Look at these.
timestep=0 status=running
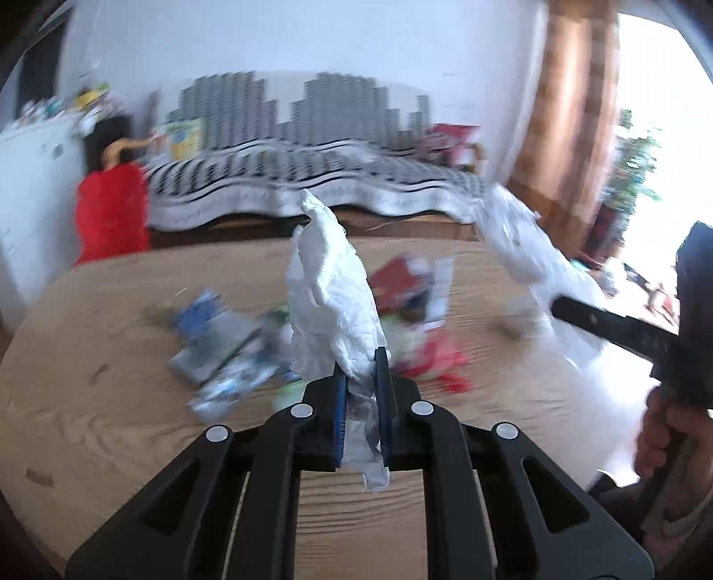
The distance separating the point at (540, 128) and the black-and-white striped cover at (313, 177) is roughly 78 inches.
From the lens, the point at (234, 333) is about 10 inches away.
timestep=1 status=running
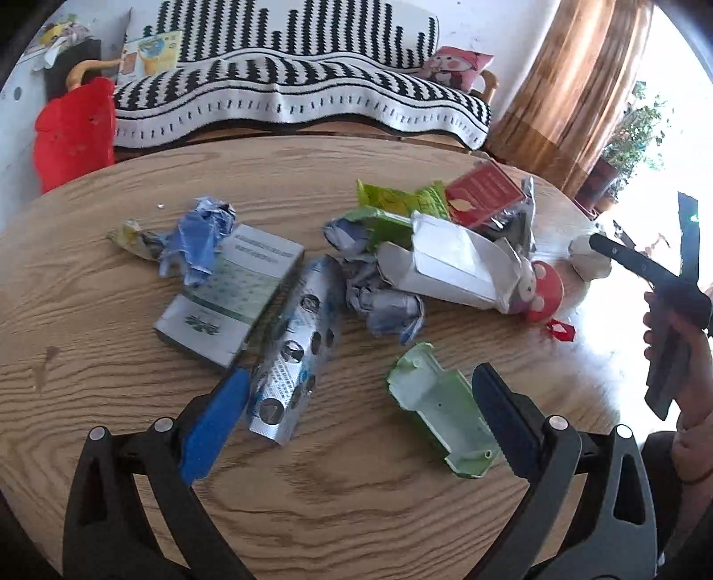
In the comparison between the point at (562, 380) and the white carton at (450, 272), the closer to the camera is the white carton at (450, 272).
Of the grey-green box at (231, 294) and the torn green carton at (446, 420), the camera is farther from the grey-green box.
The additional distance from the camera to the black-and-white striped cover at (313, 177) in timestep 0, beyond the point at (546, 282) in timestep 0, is 29 inches.
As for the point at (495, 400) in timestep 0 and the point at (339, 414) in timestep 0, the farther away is the point at (495, 400) in timestep 0.
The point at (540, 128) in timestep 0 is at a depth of 61 inches.
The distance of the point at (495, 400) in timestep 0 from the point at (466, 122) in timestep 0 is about 81 inches.
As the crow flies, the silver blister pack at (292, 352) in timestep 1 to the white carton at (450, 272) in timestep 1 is 4 inches.
